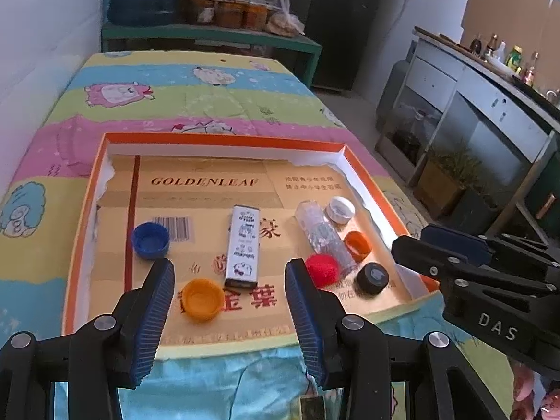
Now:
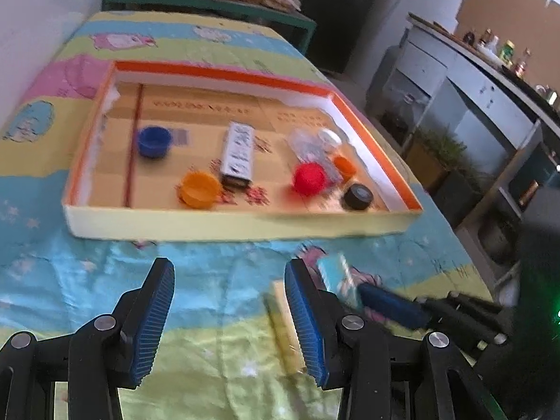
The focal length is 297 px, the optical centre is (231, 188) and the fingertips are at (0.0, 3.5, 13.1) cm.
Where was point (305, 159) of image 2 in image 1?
[316, 243]
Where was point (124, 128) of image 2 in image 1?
[119, 220]
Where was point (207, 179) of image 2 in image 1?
[210, 286]
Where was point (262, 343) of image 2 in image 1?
out of view
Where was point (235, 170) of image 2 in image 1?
[239, 272]
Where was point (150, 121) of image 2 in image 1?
[146, 209]
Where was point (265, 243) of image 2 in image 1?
[272, 352]
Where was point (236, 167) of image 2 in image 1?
[241, 268]
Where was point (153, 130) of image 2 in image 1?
[149, 227]
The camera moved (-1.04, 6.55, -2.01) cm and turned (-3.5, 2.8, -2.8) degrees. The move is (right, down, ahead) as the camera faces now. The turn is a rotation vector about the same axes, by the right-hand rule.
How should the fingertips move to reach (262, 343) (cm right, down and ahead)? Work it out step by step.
In image 1: out of view, so can't triangulate
Estimated depth ≈ 16.2 cm
Right of the camera ≈ 1.9 cm
Down from the camera ≈ 9.4 cm
From the fingertips = (right, down, depth) - fingertips = (1.9, 9.4, 16.2) - (0.0, 3.5, 13.1) = (1.9, 5.9, 3.1) cm
Between the fingers? no
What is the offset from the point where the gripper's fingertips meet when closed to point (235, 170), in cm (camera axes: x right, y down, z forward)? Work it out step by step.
In image 1: (239, 272)
Lens distortion: small
With the camera's turn undone = (239, 272) rotated by (3.5, -2.8, 2.8) degrees = (221, 253)
Disparity in y = 253 - 170 = 83 px
Pixels from centre = 253 - 188 = 65 px
Depth = (focal length * move down - pixels from centre * move ahead) / disparity = (297 * 6.55 - 65 * (-2.01)) / 83 = (1945.35 - (-130.65)) / 83 = 2076 / 83 = 25.0 cm
Right of the camera = (x - centre x) * depth / focal length = (235 - 231) * 25.0 / 297 = 0.3 cm
Down from the camera = (y - centre y) * depth / focal length = (170 - 188) * 25.0 / 297 = -1.5 cm
From the fingertips = (right, down, depth) - fingertips = (0.3, -1.5, 25.0) - (0.0, 3.5, 13.1) = (0.3, -5.0, 11.9) cm
Between the fingers? no
